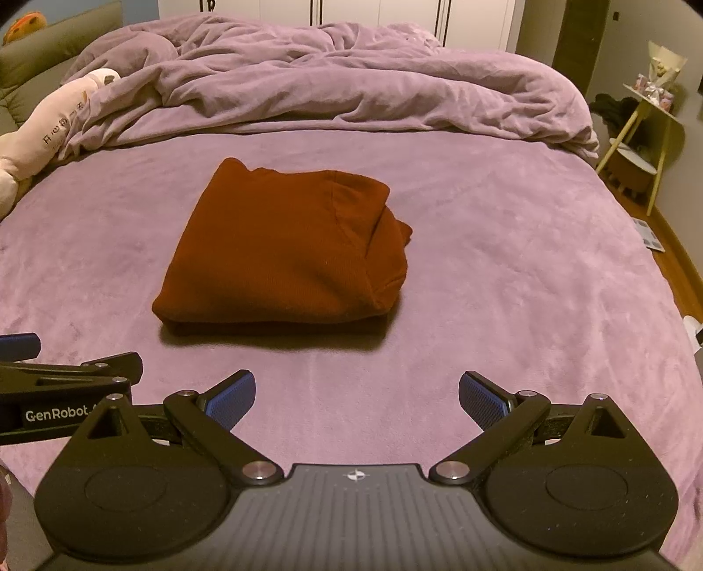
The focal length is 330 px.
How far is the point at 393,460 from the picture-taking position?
22.6cm

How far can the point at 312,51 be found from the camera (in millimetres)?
750

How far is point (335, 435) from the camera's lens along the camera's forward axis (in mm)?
237

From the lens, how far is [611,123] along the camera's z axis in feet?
4.58

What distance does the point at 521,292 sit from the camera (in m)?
0.34

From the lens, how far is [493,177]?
48.6 centimetres

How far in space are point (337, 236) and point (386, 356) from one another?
0.401 ft

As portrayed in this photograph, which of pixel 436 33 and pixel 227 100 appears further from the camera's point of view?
pixel 436 33

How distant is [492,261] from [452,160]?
0.795 feet

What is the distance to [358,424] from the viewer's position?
0.24 metres

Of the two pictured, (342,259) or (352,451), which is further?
(342,259)

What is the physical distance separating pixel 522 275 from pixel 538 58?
12.257 feet

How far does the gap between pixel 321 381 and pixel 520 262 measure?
27.9 cm

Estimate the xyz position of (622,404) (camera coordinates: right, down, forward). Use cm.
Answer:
(26.5, 10.7, 23.5)

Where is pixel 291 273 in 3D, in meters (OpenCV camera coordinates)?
(-0.057, -0.021, 0.278)

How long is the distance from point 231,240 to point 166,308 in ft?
0.30

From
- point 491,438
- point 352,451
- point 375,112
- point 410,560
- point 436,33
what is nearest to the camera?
point 410,560

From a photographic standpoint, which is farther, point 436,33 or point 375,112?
point 436,33

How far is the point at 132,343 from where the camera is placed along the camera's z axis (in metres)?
0.28

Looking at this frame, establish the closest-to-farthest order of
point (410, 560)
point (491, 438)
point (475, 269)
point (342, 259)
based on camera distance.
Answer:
point (410, 560) < point (491, 438) < point (342, 259) < point (475, 269)

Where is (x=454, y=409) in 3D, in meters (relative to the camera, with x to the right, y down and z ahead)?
(0.081, 0.093, 0.254)

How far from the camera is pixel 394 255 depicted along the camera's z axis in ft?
1.01

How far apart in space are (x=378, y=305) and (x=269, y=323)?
107mm
